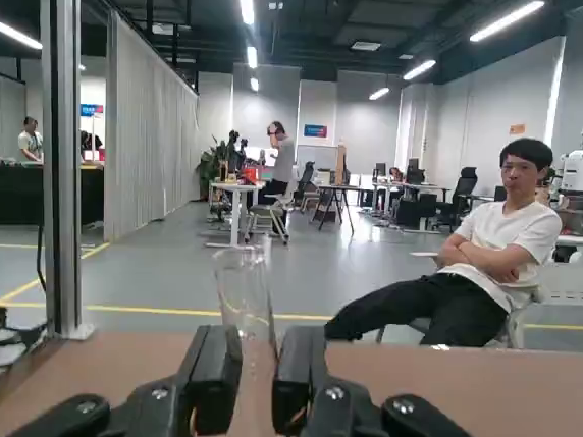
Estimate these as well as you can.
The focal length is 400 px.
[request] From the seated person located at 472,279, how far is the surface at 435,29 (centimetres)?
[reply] approx. 547 centimetres
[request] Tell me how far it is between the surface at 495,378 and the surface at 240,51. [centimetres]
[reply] approx. 717 centimetres
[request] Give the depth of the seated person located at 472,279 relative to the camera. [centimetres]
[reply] approx. 158 centimetres
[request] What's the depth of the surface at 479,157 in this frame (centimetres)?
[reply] approx. 631 centimetres
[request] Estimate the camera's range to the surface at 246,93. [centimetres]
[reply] approx. 696 centimetres
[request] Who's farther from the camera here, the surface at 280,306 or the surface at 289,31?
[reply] the surface at 289,31
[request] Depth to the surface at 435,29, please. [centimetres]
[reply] approx. 588 centimetres
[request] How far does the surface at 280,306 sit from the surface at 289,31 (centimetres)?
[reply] approx. 528 centimetres
